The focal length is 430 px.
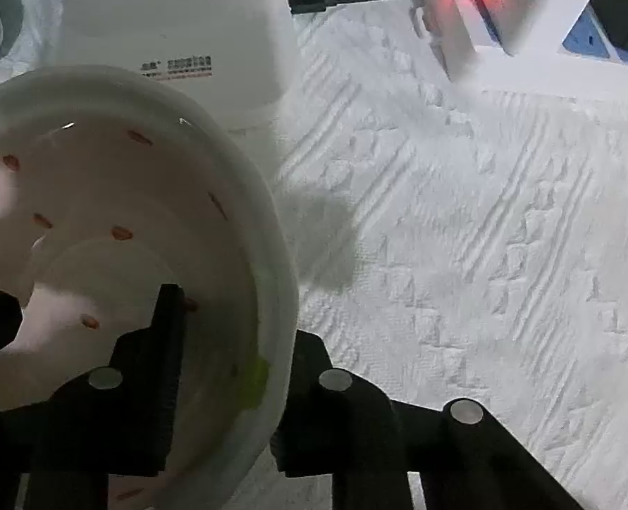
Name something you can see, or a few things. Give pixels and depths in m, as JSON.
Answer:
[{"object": "white-clothed table", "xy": [505, 250], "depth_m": 0.143}, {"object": "bowl", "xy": [82, 257], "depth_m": 0.120}]

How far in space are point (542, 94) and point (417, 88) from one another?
6.2 cm

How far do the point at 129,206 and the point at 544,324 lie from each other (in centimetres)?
14.2

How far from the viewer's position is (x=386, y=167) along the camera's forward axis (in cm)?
14.5

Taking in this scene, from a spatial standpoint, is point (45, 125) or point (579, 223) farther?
point (579, 223)

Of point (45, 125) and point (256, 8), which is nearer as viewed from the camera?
point (45, 125)

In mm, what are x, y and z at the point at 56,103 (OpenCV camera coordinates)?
(-62, -36, 87)

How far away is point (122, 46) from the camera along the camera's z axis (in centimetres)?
13.2

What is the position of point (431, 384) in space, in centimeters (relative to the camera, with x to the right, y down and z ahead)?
(3.8, 4.1, 12.9)

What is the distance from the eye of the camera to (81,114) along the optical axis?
9.0cm

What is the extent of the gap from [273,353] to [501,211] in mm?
107

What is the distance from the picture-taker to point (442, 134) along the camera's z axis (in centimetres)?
15.2

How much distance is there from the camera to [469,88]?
160 millimetres

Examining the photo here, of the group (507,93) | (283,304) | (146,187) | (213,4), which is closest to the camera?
(283,304)

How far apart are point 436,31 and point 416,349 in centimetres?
12.9

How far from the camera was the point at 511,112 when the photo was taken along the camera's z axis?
0.16 metres

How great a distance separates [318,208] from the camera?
13.8 centimetres

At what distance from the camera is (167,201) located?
0.11 metres
